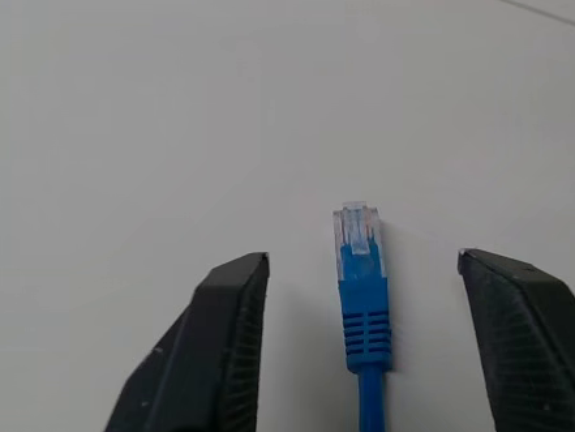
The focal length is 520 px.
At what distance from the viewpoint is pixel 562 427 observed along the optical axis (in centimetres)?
6.0

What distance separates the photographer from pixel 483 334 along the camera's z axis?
86 millimetres

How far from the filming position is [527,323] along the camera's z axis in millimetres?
69

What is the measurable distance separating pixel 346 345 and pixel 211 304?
4.1cm

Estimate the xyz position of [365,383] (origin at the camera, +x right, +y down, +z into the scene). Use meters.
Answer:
(0.015, 0.033, 0.100)

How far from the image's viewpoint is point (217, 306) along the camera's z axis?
0.073 m

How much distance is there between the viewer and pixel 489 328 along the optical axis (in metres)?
0.083

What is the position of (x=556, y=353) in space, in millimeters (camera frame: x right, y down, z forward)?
(34, 17, 63)

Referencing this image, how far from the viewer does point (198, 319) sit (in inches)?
2.81

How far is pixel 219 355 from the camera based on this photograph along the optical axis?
0.215 feet

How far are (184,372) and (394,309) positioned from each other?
61mm

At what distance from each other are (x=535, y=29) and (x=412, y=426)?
0.164 m

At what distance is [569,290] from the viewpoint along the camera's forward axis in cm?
7.2

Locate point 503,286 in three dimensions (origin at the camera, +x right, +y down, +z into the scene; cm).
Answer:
(3.3, 1.1, 7.7)

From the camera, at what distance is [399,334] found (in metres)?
0.109

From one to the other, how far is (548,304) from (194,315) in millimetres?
49
